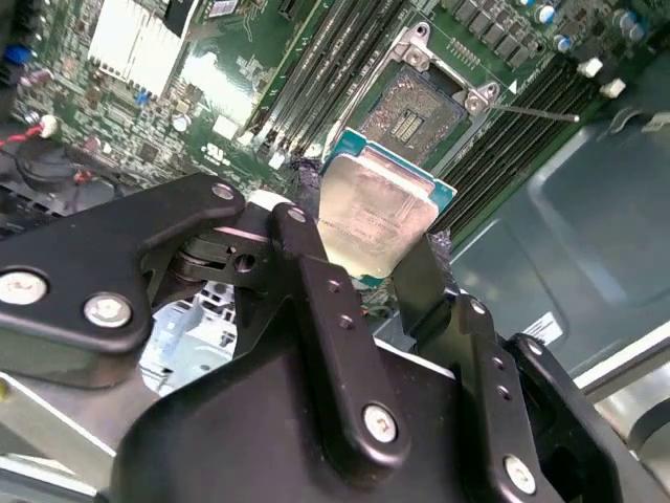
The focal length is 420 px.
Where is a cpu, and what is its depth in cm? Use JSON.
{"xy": [377, 216], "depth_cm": 14.5}
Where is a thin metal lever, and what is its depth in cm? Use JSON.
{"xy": [534, 112], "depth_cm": 22.5}
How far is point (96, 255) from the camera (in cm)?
6.8
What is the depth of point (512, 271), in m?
0.253
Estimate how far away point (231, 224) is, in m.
0.102
